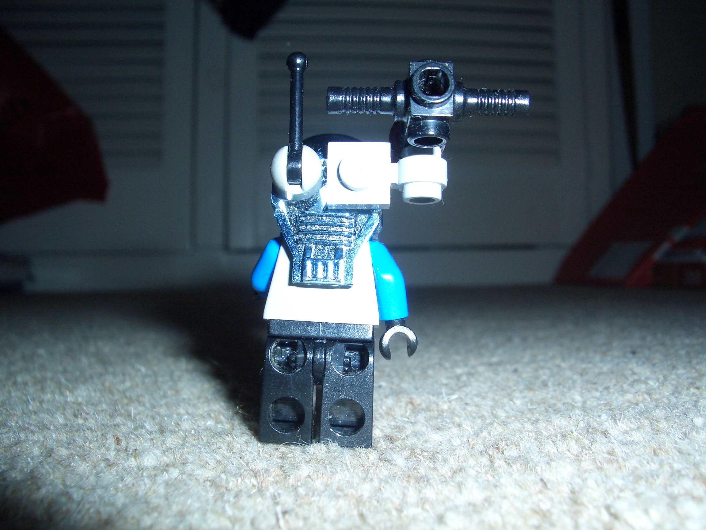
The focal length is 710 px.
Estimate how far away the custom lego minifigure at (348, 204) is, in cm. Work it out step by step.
Edges: (412, 61), (350, 445)
True size ≈ 5.3 cm
Size in pixels = √((412 - 350)² + (445 - 61)²) = 389 px
Distance from the camera = focal length × true size / size in pixels = 710 × 5.3 / 389 = 9.7 cm
